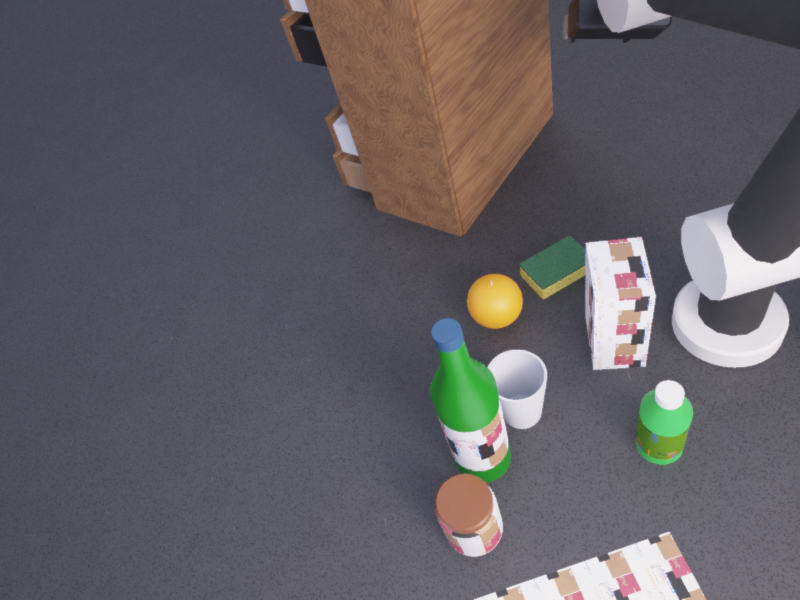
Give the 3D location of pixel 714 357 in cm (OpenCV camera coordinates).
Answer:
(42.3, 7.7, 85.9)

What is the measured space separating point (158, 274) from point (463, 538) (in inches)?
31.87

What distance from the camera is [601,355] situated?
87.9cm

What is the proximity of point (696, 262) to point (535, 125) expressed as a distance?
522 millimetres

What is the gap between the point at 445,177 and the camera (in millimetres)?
1021

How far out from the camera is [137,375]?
43.07 inches

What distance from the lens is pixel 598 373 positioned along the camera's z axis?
905 mm

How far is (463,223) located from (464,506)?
527 millimetres

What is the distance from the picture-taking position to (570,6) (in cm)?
96.0

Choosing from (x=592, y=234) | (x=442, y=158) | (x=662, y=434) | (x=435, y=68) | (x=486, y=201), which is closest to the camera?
(x=662, y=434)

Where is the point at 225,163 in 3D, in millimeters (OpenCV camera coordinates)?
(-387, -303, 1415)

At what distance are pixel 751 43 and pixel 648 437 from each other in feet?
3.042

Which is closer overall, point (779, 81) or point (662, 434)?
point (662, 434)

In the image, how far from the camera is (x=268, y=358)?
3.455 ft

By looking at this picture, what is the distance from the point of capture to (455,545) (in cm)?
77.2

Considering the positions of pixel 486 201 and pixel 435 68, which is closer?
pixel 435 68

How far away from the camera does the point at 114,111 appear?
1.667 meters
